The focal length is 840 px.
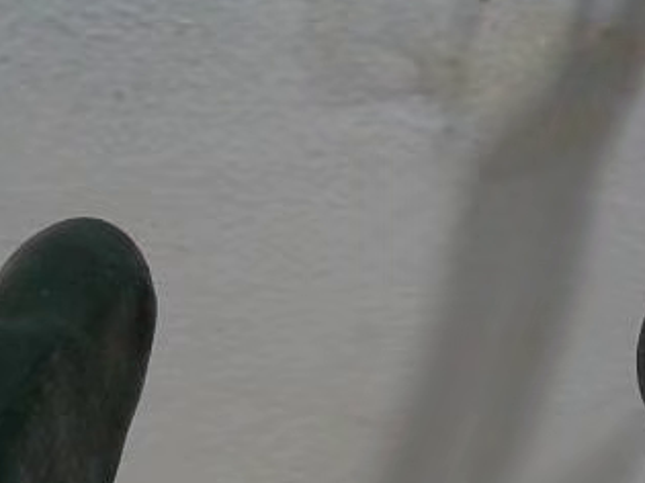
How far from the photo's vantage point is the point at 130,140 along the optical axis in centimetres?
22.1

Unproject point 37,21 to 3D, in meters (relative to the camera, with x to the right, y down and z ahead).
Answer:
(-0.067, -0.052, 0.201)

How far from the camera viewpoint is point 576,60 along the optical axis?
0.225 m

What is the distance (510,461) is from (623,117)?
14.5 cm

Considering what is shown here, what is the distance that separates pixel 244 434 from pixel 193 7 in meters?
0.151

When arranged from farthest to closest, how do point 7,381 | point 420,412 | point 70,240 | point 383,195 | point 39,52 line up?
1. point 420,412
2. point 383,195
3. point 39,52
4. point 70,240
5. point 7,381

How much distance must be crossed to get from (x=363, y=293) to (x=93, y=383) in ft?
0.606

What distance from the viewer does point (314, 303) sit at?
262mm

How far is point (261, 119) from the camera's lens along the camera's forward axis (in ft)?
0.732

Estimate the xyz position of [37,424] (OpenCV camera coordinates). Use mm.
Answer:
(-23, 15, 68)

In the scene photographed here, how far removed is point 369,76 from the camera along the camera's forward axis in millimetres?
220

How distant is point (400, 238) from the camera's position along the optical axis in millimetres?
252

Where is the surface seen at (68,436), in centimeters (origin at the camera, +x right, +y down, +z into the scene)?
(-2.2, 1.7, 7.4)

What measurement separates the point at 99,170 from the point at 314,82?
62mm

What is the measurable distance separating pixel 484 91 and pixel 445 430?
0.134m

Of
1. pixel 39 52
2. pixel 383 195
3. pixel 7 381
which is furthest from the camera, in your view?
pixel 383 195

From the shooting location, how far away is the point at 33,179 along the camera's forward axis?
22.4cm

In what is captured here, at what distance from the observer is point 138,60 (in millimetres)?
210

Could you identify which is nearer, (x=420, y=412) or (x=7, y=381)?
(x=7, y=381)

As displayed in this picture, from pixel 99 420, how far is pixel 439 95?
163mm

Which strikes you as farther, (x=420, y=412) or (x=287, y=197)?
(x=420, y=412)

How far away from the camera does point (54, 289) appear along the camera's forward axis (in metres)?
0.083

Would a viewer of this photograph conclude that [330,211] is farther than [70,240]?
Yes
